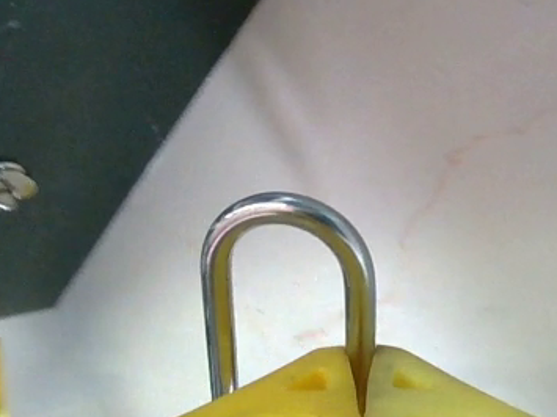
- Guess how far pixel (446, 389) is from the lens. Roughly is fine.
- 0.08 m.
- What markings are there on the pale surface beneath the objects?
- It has faint pinkish-brown, vein-like streaks.
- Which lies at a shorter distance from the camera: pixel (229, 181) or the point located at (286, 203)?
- I'd say the point located at (286, 203).
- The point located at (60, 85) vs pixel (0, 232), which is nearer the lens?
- The point located at (60, 85) is the nearer one.
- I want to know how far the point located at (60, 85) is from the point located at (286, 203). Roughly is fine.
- About 0.13 m, straight-line.
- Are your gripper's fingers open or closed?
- Closed, or nearly so
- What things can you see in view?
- Yellow gripper fingers, a shiny metal loop, a dark box-like object, a pale surface
